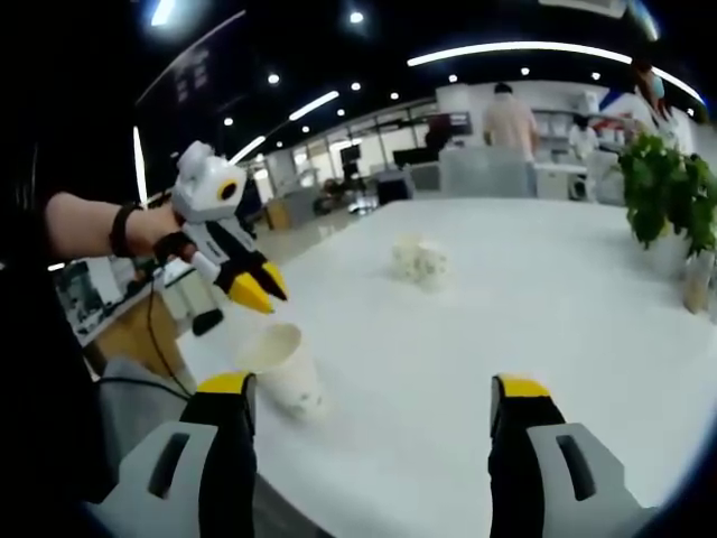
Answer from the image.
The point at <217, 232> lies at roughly 22.8 cm from the camera.
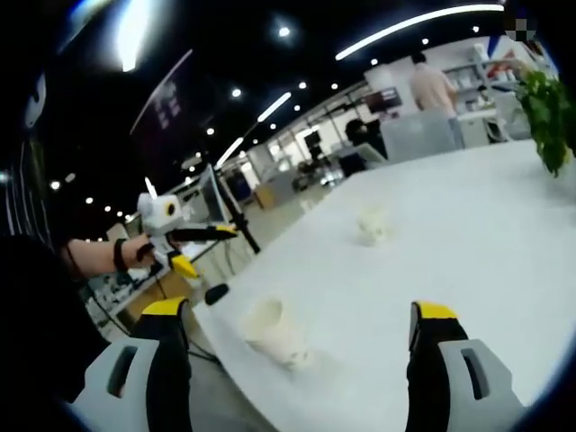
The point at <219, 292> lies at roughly 54.6 cm from the camera.
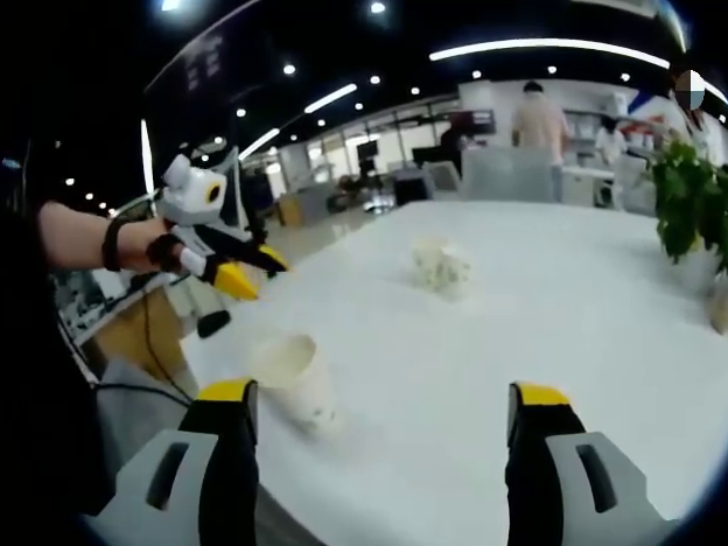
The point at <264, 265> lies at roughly 33.4 cm from the camera.
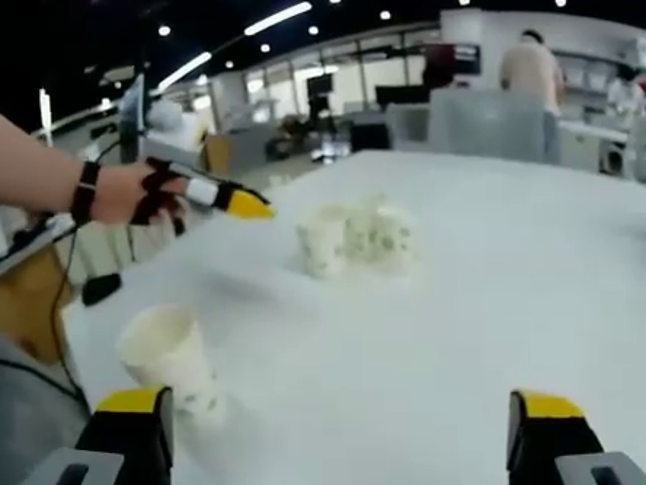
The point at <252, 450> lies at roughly 20.1 cm from the camera.
